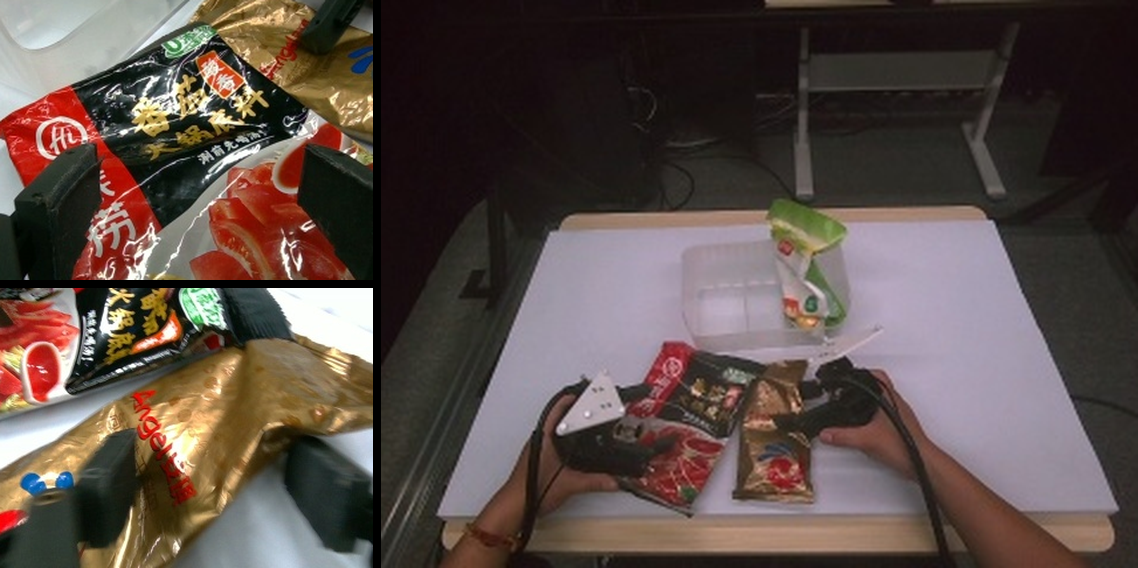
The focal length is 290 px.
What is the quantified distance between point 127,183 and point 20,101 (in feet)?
0.454

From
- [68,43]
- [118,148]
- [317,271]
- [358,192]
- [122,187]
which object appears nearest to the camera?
[358,192]

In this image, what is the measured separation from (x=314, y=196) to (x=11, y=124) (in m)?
0.149

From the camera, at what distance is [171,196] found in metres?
0.123

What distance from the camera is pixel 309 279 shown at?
0.092 meters

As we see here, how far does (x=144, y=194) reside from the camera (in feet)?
0.398

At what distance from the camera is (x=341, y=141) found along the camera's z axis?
13.8 centimetres

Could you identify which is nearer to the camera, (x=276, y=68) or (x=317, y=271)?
(x=317, y=271)

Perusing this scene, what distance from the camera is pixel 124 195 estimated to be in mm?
120

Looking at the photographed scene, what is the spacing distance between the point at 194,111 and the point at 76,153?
3.65 inches

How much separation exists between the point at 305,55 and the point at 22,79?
0.617 ft

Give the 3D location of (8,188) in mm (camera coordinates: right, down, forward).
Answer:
(-104, 28, 164)

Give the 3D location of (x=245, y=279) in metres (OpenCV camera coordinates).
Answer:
(0.020, 0.047, 0.097)

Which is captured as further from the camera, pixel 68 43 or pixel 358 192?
pixel 68 43

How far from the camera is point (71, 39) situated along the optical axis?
0.174 meters

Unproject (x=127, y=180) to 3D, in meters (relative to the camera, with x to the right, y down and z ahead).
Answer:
(-0.026, 0.018, 0.125)

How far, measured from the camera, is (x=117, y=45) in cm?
21.9

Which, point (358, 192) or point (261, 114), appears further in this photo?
point (261, 114)

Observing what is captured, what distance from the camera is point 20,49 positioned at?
0.159m

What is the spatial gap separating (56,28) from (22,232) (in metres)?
0.260

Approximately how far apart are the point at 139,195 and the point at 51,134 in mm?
66

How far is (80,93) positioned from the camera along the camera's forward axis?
0.535 ft

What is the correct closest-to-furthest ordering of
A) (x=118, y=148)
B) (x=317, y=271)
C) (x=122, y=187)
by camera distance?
(x=317, y=271)
(x=122, y=187)
(x=118, y=148)
